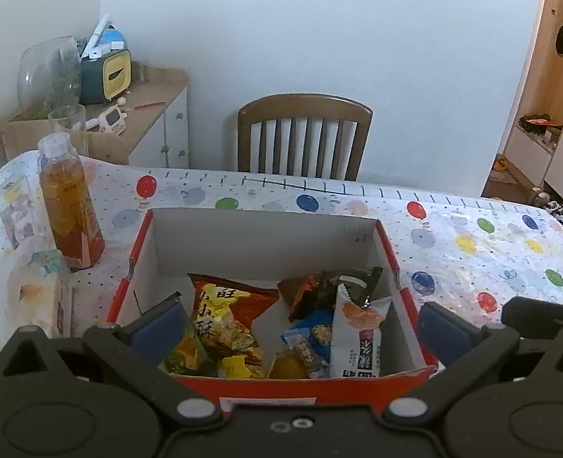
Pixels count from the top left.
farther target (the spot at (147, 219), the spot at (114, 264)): spot at (114, 264)
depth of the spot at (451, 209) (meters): 0.668
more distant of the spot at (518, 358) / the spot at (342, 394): spot at (342, 394)
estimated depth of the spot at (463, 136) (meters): 1.297
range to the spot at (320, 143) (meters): 1.187
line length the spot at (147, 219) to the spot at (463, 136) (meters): 1.320
